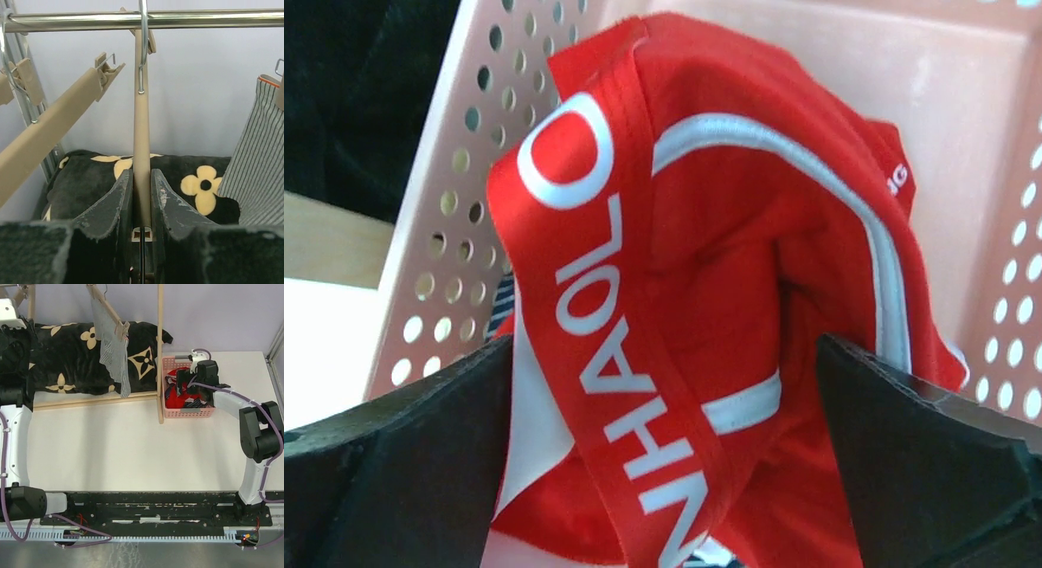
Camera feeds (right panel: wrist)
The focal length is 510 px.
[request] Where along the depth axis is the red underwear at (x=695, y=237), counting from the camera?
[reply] 13.2 centimetres.
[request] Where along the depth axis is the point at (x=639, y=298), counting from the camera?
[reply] 13.6 centimetres.
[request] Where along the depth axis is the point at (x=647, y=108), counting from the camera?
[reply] 9.9 centimetres.
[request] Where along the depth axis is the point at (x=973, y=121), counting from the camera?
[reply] 21.1 centimetres.
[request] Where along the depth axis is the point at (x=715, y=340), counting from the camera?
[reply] 14.3 centimetres.
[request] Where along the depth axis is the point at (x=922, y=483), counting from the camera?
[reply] 8.6 centimetres.
